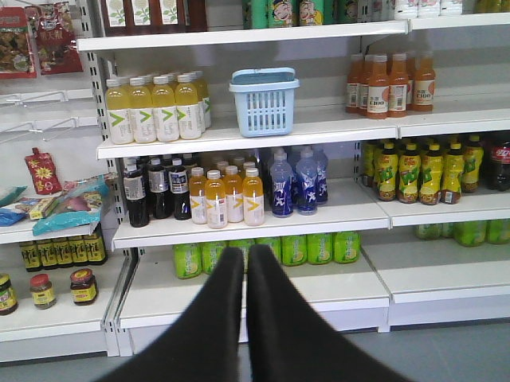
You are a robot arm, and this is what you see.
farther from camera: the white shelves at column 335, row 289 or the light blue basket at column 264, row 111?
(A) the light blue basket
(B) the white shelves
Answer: B
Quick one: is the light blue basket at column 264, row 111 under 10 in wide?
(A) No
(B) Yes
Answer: B
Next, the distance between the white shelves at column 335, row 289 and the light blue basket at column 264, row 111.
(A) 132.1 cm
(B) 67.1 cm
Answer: B
